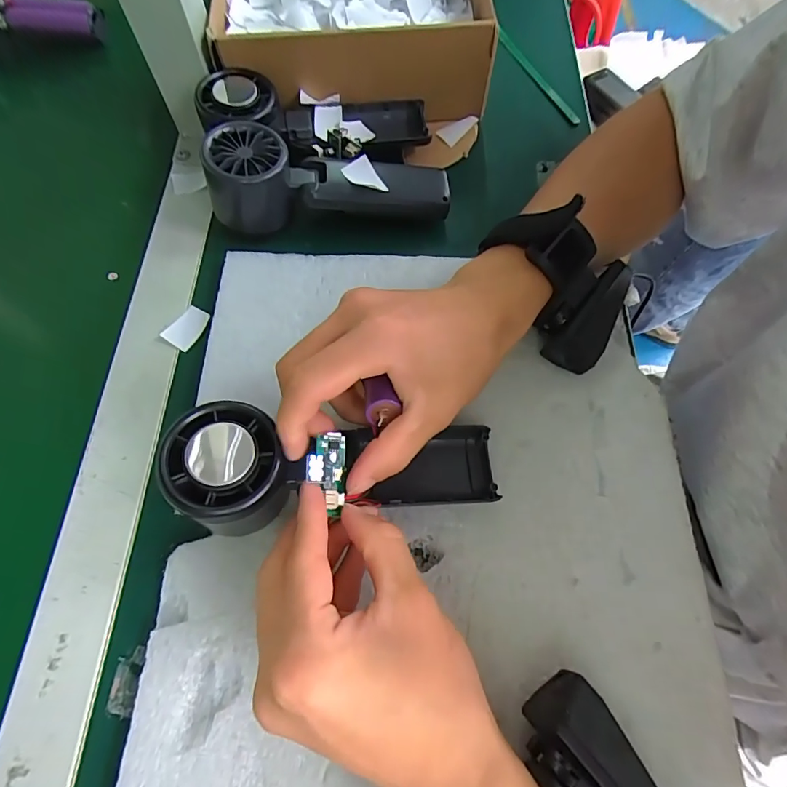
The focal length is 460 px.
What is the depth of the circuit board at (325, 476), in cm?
21.3
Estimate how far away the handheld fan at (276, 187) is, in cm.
31.0
